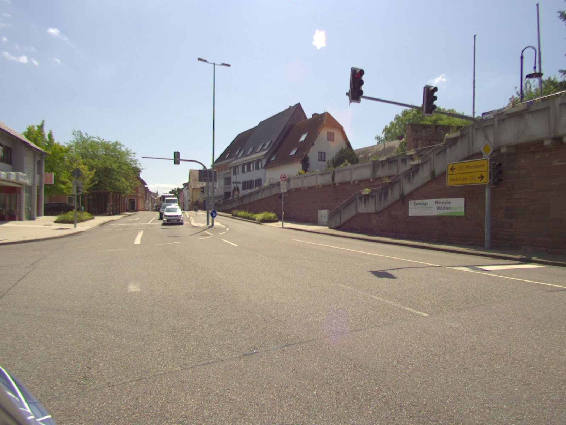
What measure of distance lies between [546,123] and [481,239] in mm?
5052

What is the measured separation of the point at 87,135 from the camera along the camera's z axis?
47.5m

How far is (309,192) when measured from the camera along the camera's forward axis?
34.0 meters

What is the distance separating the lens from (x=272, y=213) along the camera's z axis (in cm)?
4119

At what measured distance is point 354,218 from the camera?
23.5m

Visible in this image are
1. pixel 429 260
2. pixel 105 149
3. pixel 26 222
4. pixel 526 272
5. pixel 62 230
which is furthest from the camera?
pixel 105 149

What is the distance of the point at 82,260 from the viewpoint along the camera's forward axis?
1109cm

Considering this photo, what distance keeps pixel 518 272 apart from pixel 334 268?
4.73m

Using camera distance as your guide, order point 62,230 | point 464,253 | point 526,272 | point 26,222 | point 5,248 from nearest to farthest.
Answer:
point 526,272
point 464,253
point 5,248
point 62,230
point 26,222

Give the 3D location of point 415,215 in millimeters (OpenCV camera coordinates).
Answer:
(7000, 145, 18415)

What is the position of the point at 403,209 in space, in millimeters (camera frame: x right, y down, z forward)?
(6676, -150, 19220)

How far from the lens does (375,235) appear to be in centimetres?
2142

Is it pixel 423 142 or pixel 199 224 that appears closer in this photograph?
pixel 423 142

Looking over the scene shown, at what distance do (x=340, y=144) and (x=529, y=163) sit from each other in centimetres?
3485

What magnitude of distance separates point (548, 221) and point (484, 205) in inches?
97.9

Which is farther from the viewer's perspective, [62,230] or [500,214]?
[62,230]

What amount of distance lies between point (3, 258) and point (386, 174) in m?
20.9

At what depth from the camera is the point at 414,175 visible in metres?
18.2

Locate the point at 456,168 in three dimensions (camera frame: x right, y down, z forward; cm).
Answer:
(763, -187, 1525)

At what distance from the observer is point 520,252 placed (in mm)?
13010

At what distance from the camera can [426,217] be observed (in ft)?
58.1

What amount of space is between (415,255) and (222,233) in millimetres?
13119

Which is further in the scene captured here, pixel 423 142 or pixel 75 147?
pixel 75 147
